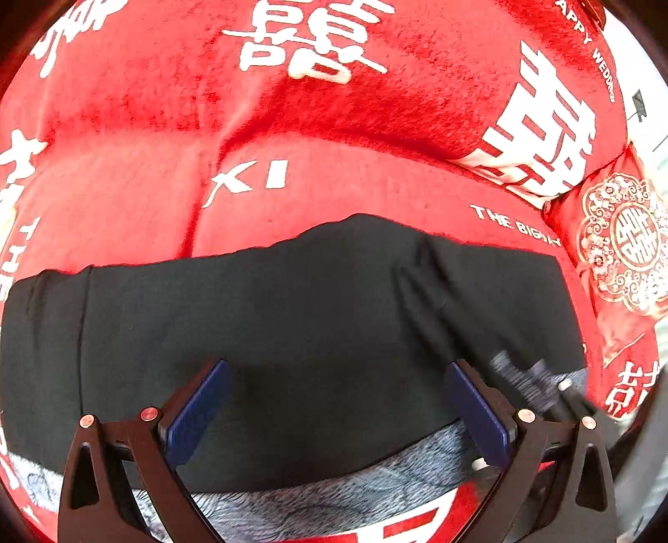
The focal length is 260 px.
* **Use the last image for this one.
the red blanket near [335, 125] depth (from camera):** 274 mm.
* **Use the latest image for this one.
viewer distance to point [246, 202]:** 228 mm.
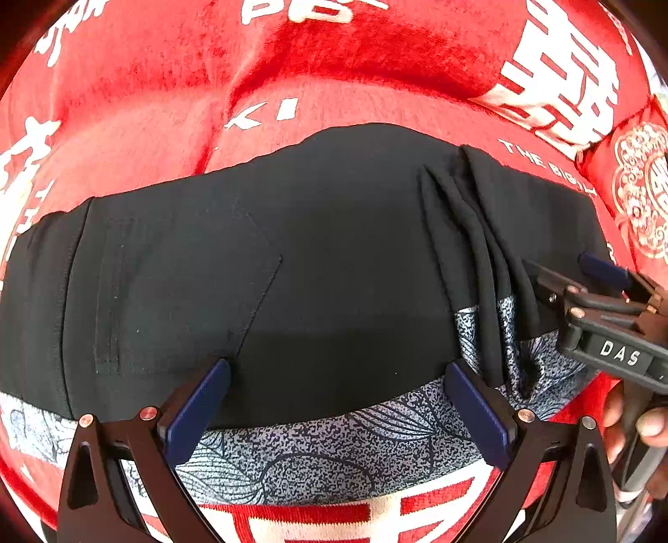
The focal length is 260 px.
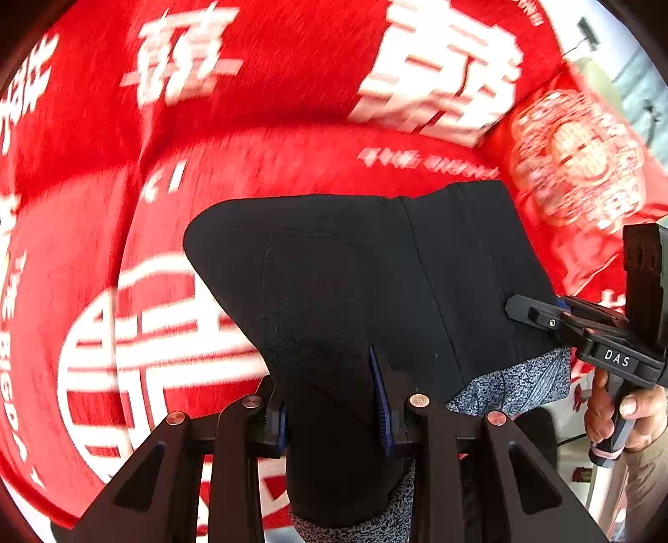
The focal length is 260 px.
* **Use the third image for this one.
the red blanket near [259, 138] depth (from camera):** 332 mm.
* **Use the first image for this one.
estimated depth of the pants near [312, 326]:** 153 mm.
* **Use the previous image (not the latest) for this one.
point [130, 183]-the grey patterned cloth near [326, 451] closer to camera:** The grey patterned cloth near [326, 451].
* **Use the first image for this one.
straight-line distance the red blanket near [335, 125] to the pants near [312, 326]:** 252 mm.
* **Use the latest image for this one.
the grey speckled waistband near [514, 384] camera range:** 125 mm.
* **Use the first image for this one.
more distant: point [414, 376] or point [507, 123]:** Point [507, 123].
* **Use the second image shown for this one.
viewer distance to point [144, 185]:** 163 mm.
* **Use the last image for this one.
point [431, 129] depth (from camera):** 426 mm.
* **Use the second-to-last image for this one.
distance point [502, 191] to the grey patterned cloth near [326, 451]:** 183 mm.
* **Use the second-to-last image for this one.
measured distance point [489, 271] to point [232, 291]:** 126 mm.
